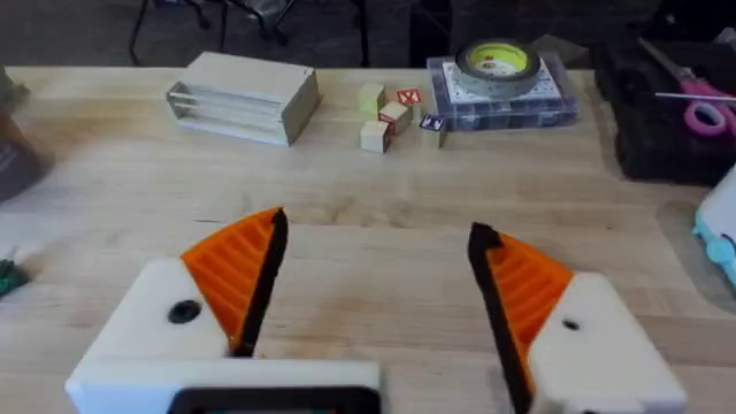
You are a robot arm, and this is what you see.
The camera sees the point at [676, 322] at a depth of forty centimetres.
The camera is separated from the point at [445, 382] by thirty-seven centimetres.
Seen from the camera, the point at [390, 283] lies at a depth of forty-three centimetres.
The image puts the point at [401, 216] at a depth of forty-nine centimetres.
